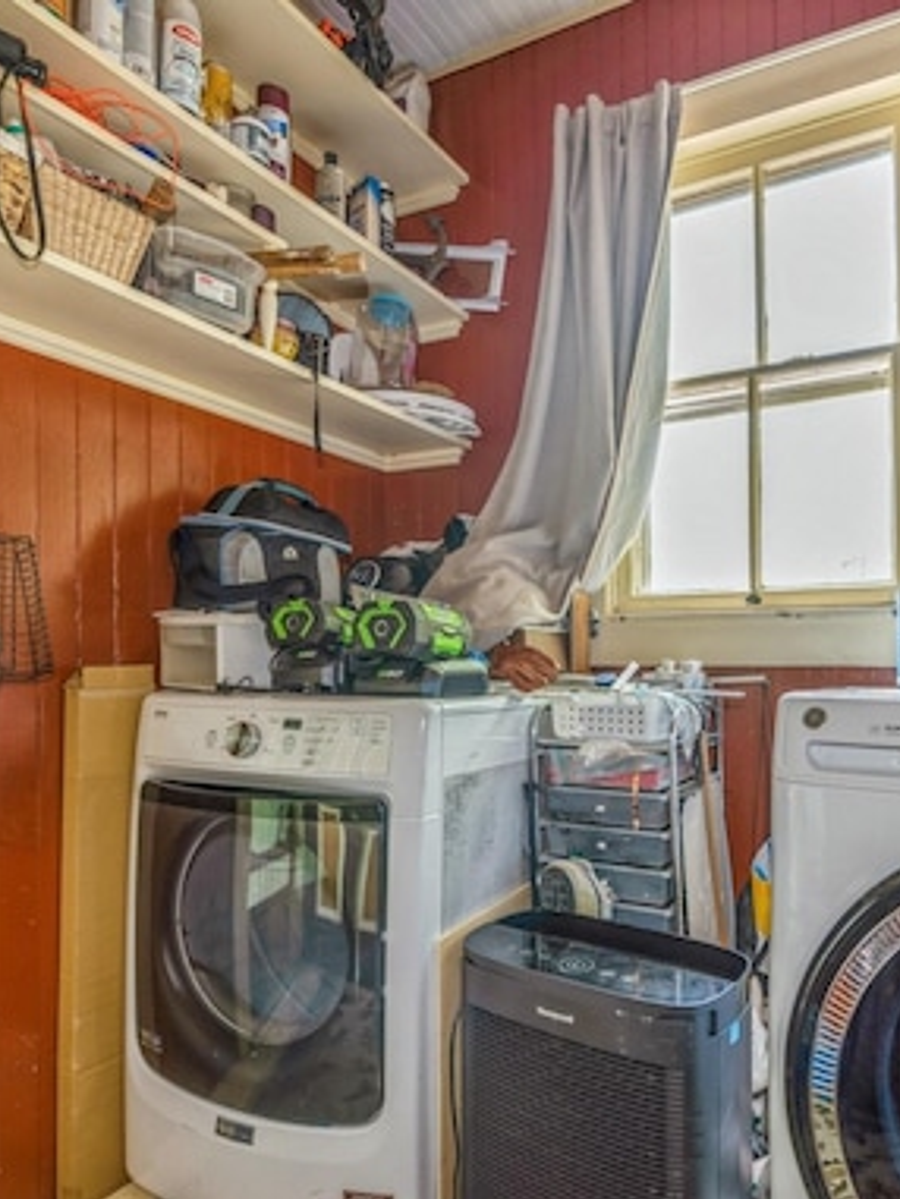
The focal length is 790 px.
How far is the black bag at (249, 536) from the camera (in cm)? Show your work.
Edges: (169, 546), (351, 546)
True size ≈ 36.2 cm
Size in pixels = 351 - 169 = 182 px
Distance from the camera = focal length × true size / size in pixels = 790 × 36.2 / 182 = 157.1 cm
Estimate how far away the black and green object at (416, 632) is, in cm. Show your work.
Edges: (346, 621), (471, 637)
True size ≈ 21.6 cm
Size in pixels = √((471 - 346)² + (637 - 621)²) = 126 px
Distance from the camera = focal length × true size / size in pixels = 790 × 21.6 / 126 = 135.4 cm
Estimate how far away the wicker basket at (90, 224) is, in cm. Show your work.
Edges: (39, 173), (153, 228)
True size ≈ 20.5 cm
Size in pixels = √((153 - 39)² + (228 - 173)²) = 127 px
Distance from the camera = focal length × true size / size in pixels = 790 × 20.5 / 127 = 127.5 cm
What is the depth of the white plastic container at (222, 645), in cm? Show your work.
Edges: (157, 649), (273, 649)
True size ≈ 22.3 cm
Size in pixels = 273 - 157 = 116 px
Distance from the camera = focal length × true size / size in pixels = 790 × 22.3 / 116 = 151.9 cm
